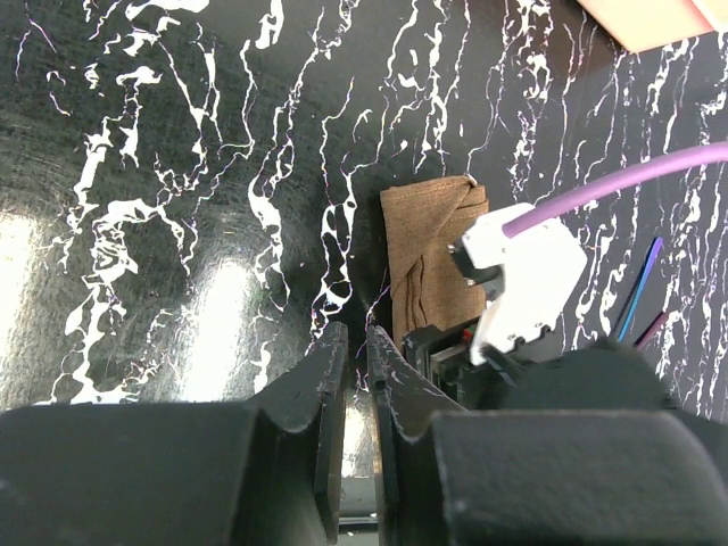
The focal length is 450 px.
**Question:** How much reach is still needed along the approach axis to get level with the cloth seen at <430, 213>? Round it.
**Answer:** 17 centimeters

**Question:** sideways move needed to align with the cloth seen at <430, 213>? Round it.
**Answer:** Right 5 centimeters

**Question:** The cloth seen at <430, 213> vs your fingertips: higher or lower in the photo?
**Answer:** Higher

